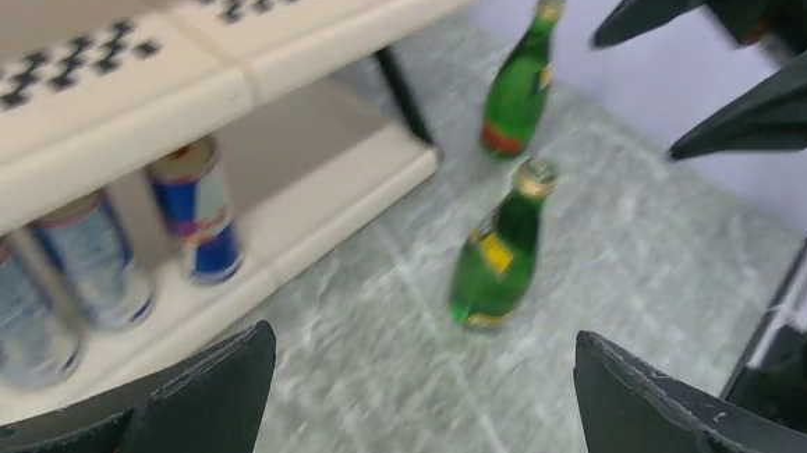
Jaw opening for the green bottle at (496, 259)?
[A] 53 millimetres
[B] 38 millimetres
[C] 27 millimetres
A
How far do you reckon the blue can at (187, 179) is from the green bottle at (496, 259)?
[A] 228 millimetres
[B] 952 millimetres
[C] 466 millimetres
A
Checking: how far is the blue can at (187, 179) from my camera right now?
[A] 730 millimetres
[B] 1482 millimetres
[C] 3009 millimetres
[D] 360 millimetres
D
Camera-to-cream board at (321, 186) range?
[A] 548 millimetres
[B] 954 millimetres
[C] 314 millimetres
A
